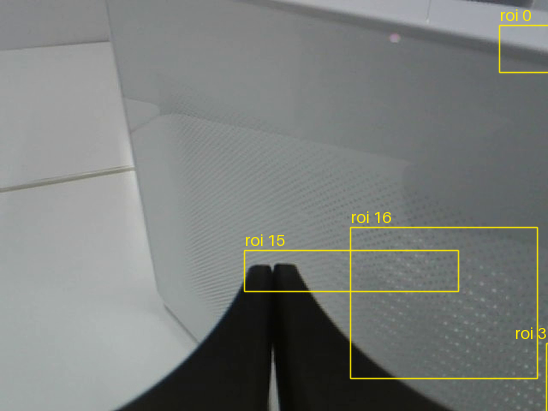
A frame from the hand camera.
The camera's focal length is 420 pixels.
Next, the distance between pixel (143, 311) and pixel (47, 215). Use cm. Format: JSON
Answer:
{"result_cm": 18.4}
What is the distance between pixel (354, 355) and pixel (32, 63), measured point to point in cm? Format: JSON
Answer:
{"result_cm": 97.3}
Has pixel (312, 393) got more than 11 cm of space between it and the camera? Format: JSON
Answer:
{"result": false}
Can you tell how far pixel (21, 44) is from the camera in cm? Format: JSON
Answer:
{"result_cm": 88.7}
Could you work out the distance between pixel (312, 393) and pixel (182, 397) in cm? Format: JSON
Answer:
{"result_cm": 1.9}
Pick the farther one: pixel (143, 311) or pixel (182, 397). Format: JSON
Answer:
{"result": "pixel (143, 311)"}
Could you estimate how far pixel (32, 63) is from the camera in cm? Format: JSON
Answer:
{"result_cm": 86.2}
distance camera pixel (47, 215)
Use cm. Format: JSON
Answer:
{"result_cm": 44.7}
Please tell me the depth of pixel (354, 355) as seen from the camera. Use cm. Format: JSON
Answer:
{"result_cm": 7.4}
